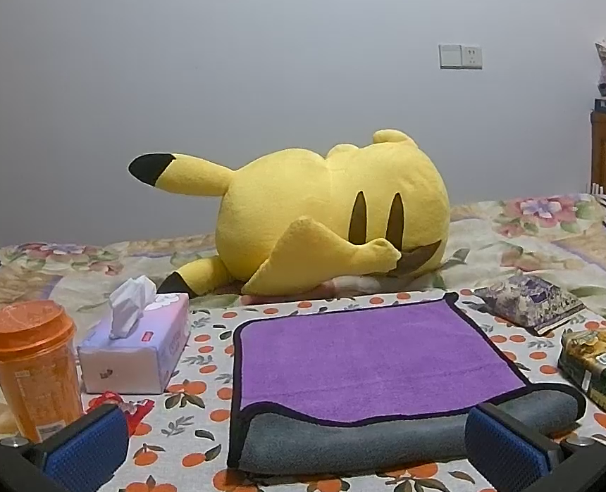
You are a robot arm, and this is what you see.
Operator: Tell me the distance between the camera and the purple packet.
Robot: 64 centimeters
Operator: Please report the distance between the lens and the surface at (x=583, y=83).
Robot: 188 centimeters
Operator: How far is it from the surface at (x=552, y=182) over to the orange cup seen at (x=35, y=371)?
Robot: 207 centimeters
Operator: Point to the tissue box, then give the depth in centimeters.
Robot: (x=134, y=343), 51 centimeters
